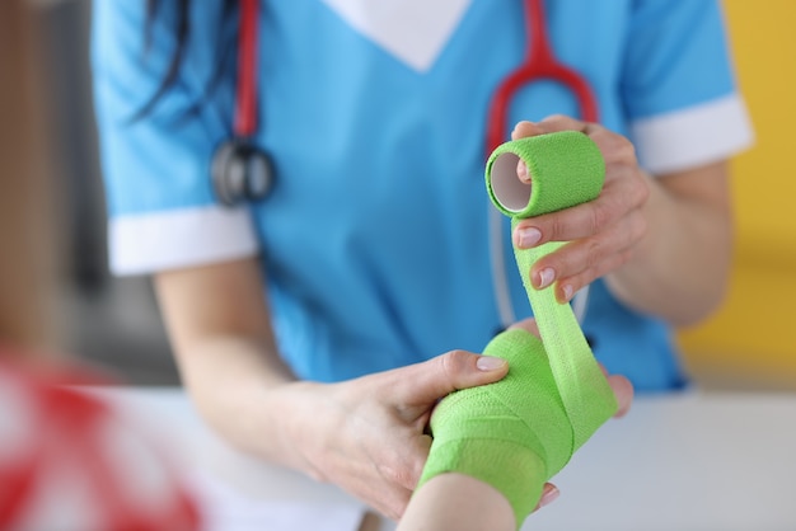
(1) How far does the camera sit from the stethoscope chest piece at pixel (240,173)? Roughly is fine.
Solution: about 127 centimeters
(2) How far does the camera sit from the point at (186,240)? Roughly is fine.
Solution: about 129 centimeters
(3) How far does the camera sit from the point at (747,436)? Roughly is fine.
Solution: about 120 centimeters
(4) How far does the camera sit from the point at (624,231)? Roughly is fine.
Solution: about 98 centimeters
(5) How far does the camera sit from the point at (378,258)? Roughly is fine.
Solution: about 128 centimeters
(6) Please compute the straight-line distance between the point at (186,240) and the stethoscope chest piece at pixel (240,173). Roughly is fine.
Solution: about 7 centimeters
